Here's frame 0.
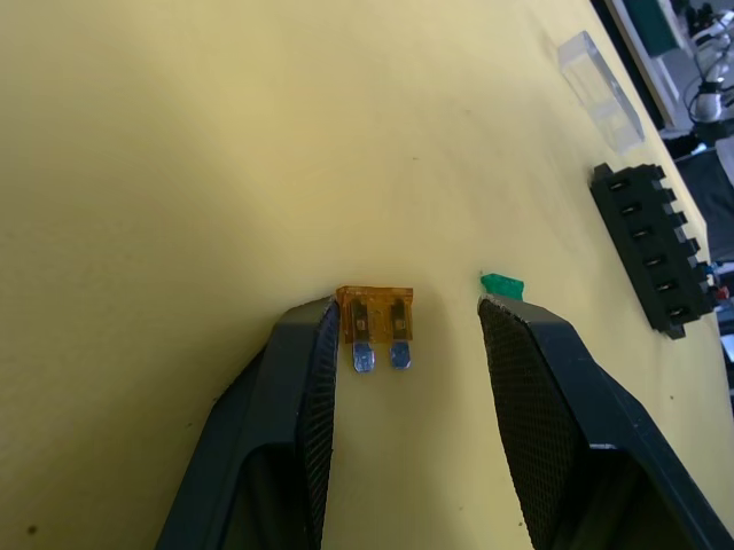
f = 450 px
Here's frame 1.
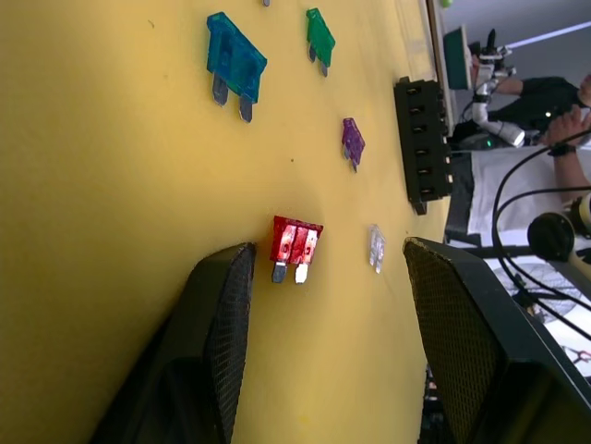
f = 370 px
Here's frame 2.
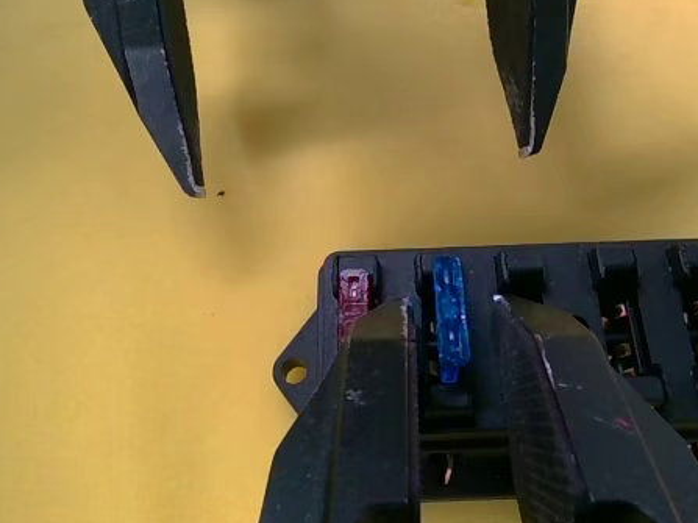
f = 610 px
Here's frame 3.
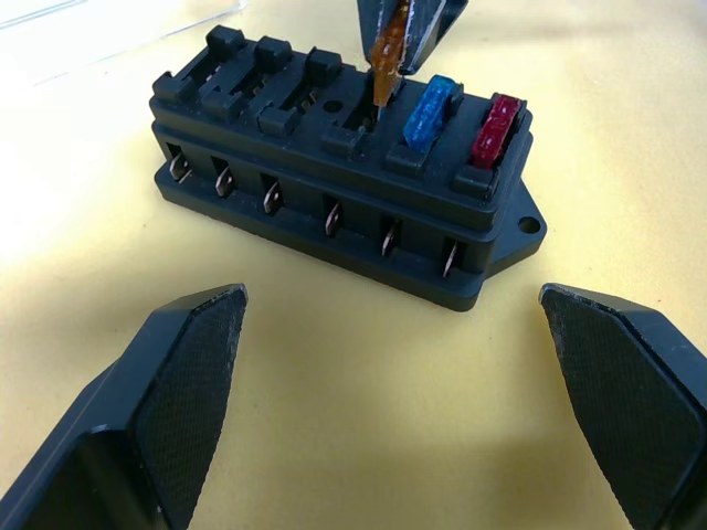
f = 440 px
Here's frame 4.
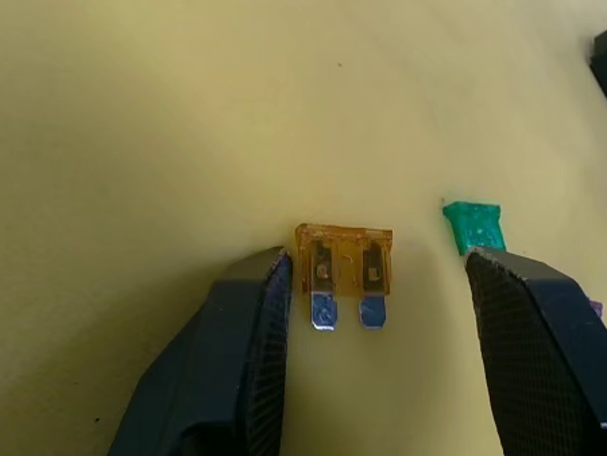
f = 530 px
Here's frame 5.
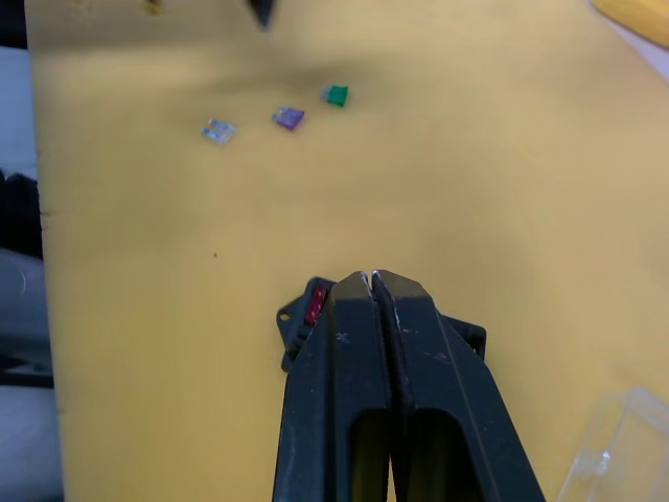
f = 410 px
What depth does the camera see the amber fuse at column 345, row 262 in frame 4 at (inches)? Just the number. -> 4.1
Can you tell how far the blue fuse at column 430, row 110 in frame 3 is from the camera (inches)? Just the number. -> 3.9
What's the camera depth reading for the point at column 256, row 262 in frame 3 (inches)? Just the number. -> 4.9
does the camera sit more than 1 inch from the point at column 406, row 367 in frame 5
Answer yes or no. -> Yes.
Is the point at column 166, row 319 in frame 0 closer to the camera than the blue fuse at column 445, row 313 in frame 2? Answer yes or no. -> Yes.
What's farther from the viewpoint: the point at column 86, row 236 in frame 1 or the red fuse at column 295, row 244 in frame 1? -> red fuse at column 295, row 244 in frame 1
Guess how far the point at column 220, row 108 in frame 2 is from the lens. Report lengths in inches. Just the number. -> 6.5
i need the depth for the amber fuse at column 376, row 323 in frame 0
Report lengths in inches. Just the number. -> 4.1
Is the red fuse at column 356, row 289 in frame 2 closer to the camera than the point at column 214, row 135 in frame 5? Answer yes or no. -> Yes.
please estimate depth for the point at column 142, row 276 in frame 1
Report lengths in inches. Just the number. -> 2.7
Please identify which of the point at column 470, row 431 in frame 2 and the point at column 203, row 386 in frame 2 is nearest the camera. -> point at column 470, row 431 in frame 2
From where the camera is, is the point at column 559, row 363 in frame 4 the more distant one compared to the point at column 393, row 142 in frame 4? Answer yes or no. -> No.
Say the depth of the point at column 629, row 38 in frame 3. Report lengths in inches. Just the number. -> 6.9
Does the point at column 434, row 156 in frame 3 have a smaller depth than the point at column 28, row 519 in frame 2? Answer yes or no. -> Yes.
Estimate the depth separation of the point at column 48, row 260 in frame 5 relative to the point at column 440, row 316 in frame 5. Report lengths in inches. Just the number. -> 6.0
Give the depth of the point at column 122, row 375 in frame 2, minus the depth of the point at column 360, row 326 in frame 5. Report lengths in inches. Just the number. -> 2.6
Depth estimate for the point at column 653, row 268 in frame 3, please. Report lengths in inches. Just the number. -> 4.6
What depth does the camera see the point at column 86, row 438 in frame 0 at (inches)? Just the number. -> 2.5
